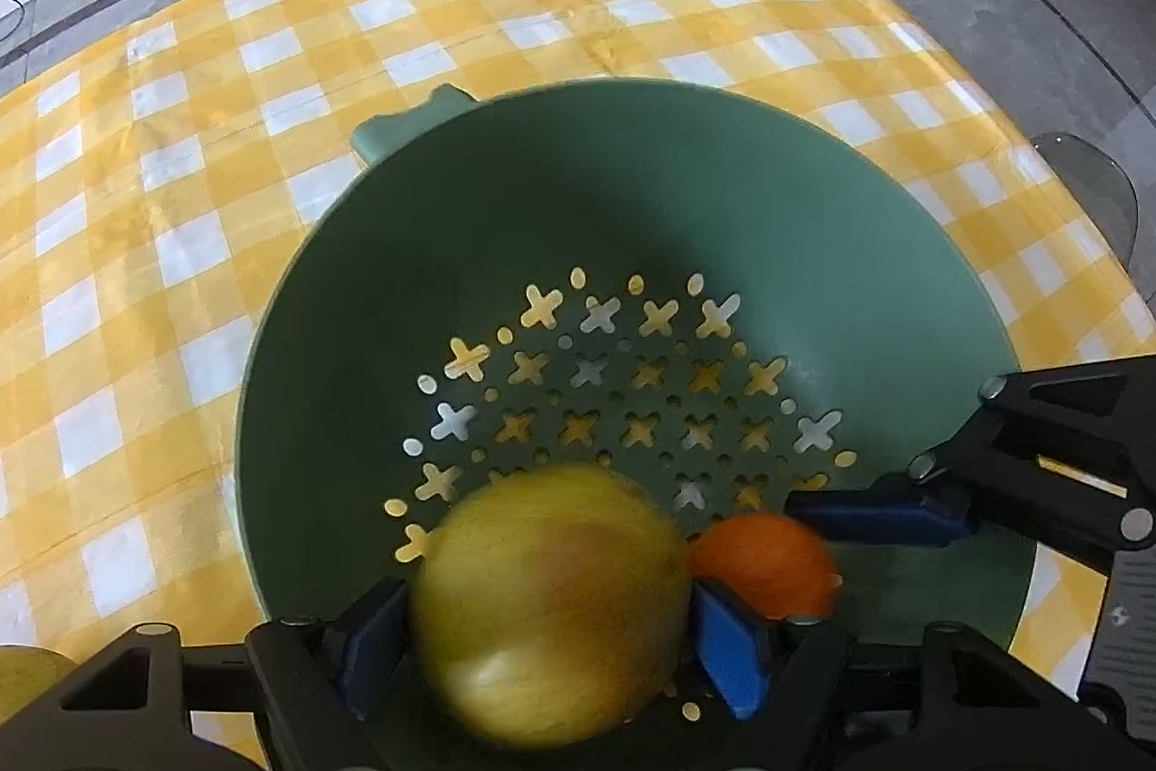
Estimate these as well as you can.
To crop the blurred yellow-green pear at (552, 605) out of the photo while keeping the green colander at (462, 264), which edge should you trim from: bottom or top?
Bottom
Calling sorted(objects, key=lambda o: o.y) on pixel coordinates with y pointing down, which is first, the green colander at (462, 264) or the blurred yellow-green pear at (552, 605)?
The green colander
